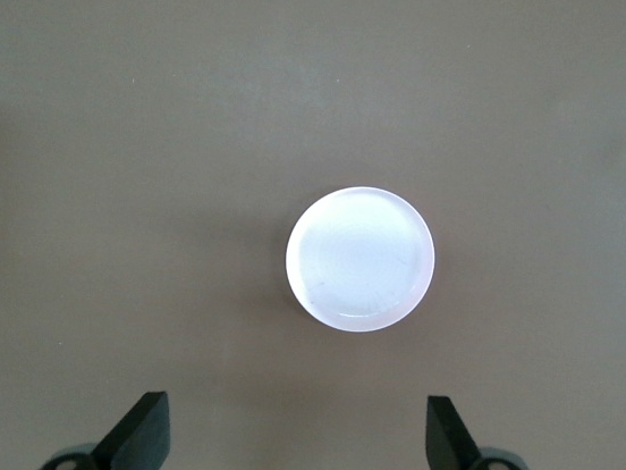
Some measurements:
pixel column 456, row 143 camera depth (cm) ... 54
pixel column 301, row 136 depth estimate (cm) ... 54
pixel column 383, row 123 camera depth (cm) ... 54
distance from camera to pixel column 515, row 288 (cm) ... 57
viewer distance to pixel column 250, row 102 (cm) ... 54
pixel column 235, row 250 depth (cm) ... 56
